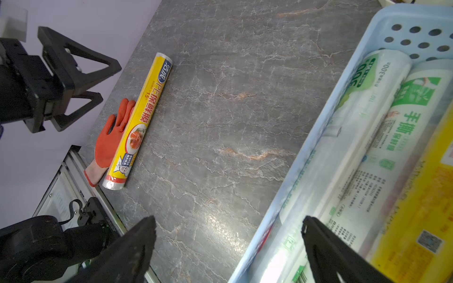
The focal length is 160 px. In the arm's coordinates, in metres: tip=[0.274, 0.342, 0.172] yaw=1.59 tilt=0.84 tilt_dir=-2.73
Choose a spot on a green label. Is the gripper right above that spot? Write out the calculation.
Green label: at (413, 89)
Spot straight below the gripper: (269, 206)
Error right in the picture ≈ 0.166 m
Error up in the picture ≈ 0.119 m
Picture right, in the arm's axes = (cos(yaw), sin(yaw)) = (cos(1.59), sin(1.59)) = (-0.019, 1.000)
Picture up, in the arm's axes = (-sin(yaw), cos(yaw)) = (-1.000, -0.019)
Move = error right × picture right + error up × picture up = 0.166 × (-0.019, 1.000) + 0.119 × (-1.000, -0.019) = (-0.122, 0.164) m
New position = tip + move = (0.274, 0.342) + (-0.122, 0.164) = (0.152, 0.506) m
Length of the move = √((-0.122)² + 0.164²) = 0.204 m
Lined up (within 0.02 m)? 0.204 ≥ 0.02, so no
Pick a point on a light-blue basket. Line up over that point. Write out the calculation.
Light-blue basket: at (409, 28)
Spot straight below the gripper: (269, 206)
Error right in the picture ≈ 0.162 m
Error up in the picture ≈ 0.169 m
Picture right, in the arm's axes = (cos(yaw), sin(yaw)) = (cos(1.59), sin(1.59)) = (-0.019, 1.000)
Picture up, in the arm's axes = (-sin(yaw), cos(yaw)) = (-1.000, -0.019)
Move = error right × picture right + error up × picture up = 0.162 × (-0.019, 1.000) + 0.169 × (-1.000, -0.019) = (-0.172, 0.159) m
New position = tip + move = (0.274, 0.342) + (-0.172, 0.159) = (0.102, 0.501) m
Length of the move = √((-0.172)² + 0.159²) = 0.234 m
Lined up already (within 0.02 m)? 0.234 ≥ 0.02, so no
